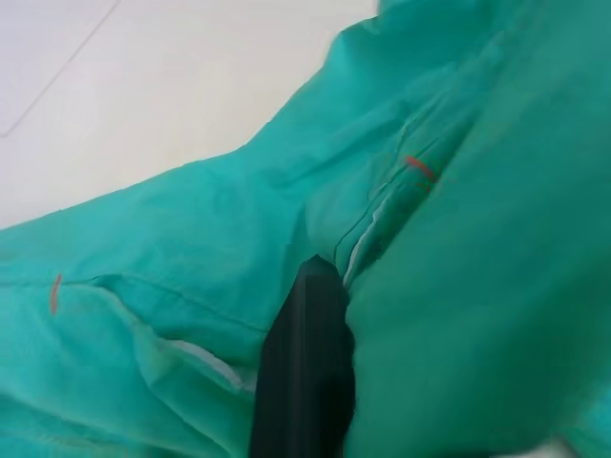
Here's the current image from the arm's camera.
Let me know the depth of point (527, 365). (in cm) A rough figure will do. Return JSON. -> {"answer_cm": 8}
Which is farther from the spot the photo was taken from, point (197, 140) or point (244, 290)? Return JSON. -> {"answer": "point (197, 140)"}
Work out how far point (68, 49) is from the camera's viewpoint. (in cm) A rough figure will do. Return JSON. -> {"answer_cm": 24}
